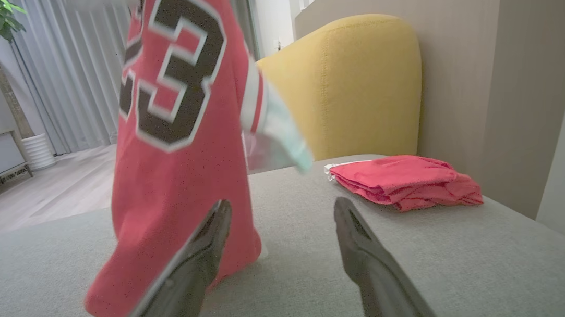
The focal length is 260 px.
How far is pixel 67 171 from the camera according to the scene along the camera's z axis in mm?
2487

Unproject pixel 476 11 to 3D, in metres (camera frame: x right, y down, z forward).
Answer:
(0.407, -0.311, 0.560)

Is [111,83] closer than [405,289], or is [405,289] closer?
[405,289]

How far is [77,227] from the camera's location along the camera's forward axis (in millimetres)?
416

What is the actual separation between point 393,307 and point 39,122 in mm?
4584

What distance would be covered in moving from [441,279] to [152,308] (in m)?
0.266

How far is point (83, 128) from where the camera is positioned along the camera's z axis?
11.478 feet

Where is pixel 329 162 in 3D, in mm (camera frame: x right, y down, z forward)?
(107, 10, 587)

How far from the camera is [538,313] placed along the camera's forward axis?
0.195 metres

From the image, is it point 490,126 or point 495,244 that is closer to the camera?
point 495,244

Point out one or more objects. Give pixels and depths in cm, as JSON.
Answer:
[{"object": "grey seat cushion", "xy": [466, 269], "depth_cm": 24.0}, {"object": "rounded yellow cushion", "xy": [352, 83], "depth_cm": 66.7}, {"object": "jersey", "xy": [175, 186], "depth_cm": 18.4}]

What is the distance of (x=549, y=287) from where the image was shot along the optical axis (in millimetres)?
214

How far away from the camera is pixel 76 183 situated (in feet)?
6.708

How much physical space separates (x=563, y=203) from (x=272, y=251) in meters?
0.817

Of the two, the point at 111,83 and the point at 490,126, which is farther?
the point at 111,83

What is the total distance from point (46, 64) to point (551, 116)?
4615 millimetres

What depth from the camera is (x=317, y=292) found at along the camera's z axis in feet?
0.766

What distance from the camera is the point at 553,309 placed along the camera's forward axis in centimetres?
19.7
